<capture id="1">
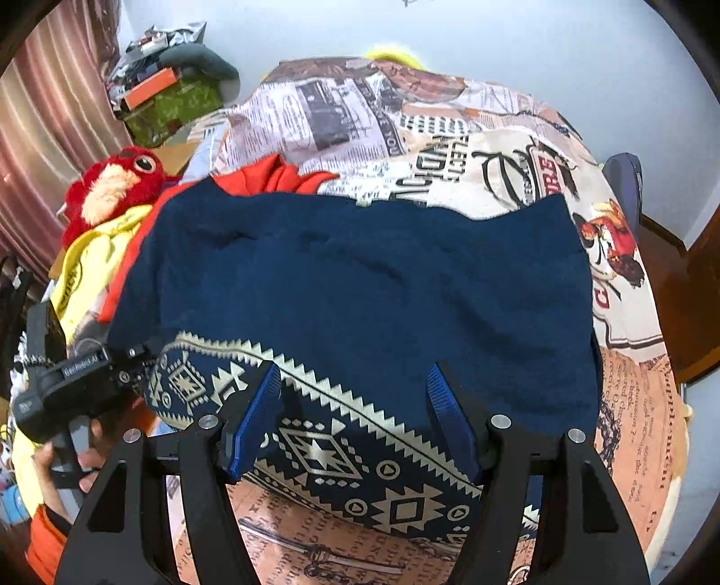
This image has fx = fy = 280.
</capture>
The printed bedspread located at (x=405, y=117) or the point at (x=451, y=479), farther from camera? That's the printed bedspread located at (x=405, y=117).
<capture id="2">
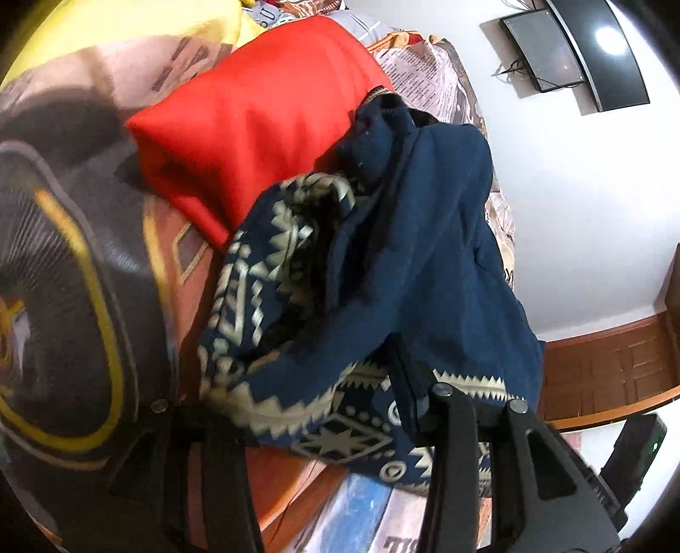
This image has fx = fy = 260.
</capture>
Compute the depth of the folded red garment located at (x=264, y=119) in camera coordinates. Roughly 8.1cm.
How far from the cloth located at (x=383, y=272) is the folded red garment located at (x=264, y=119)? Looks like 7.2cm.
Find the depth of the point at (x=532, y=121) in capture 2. 85.9cm from the camera.
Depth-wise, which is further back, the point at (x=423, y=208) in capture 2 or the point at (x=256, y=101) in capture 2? The point at (x=423, y=208) in capture 2 is the farther one.
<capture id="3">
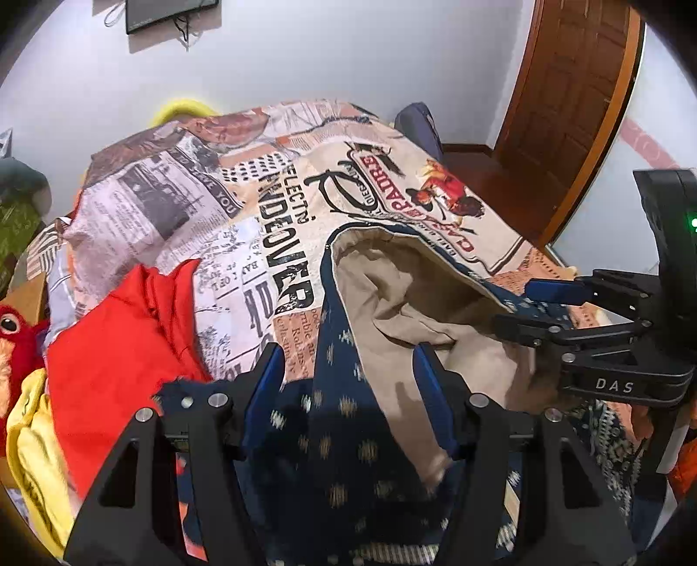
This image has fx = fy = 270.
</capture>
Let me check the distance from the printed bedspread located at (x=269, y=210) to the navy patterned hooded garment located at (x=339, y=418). My estimate is 33.2cm.
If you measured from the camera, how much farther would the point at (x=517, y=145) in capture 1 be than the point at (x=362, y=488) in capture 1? About 19.7cm.
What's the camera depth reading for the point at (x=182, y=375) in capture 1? 14.8cm or so.
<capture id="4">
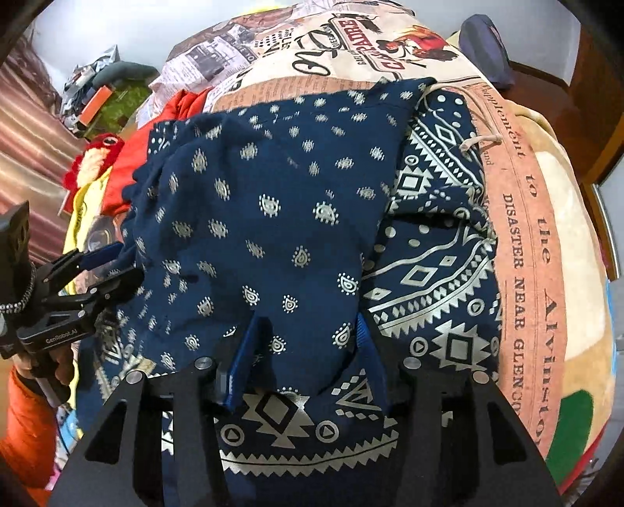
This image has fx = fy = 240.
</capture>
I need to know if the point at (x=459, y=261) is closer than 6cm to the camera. nope
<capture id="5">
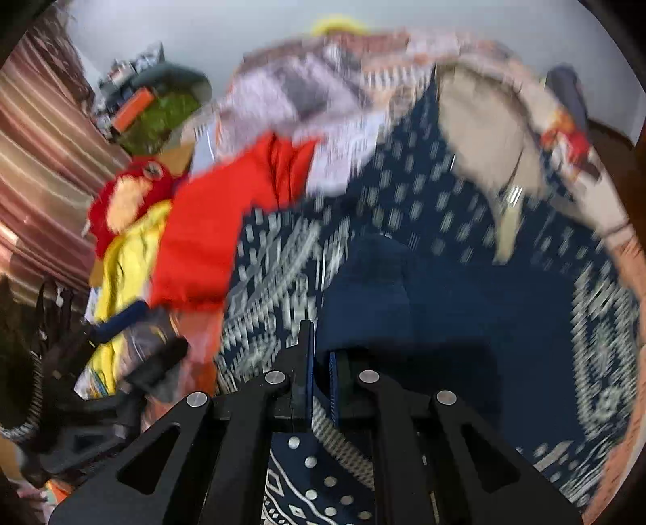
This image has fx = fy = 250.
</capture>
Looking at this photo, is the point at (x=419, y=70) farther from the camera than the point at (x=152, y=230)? nope
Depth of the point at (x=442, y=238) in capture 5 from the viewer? 17.6cm or so.
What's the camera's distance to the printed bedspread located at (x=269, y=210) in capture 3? It's about 37.5cm away.
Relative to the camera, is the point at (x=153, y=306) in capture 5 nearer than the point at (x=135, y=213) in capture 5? yep
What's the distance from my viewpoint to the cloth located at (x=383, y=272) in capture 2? Somewhere near 9.1cm.
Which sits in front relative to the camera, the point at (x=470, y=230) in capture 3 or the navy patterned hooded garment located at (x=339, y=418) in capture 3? I'd say the navy patterned hooded garment located at (x=339, y=418) in capture 3.
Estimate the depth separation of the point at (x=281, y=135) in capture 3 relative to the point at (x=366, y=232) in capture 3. Looks like 28.7cm.
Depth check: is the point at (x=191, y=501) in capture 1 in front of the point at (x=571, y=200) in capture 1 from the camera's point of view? yep
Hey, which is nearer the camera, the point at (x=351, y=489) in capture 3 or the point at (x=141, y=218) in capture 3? The point at (x=351, y=489) in capture 3 is in front.
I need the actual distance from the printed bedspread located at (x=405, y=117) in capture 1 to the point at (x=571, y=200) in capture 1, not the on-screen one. Somewhere around 31.6cm.
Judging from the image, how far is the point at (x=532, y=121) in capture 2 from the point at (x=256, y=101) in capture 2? ~143.0cm
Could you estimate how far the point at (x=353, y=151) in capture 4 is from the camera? I'd say 15.9cm.
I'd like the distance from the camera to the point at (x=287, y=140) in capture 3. It's 46.7cm away.
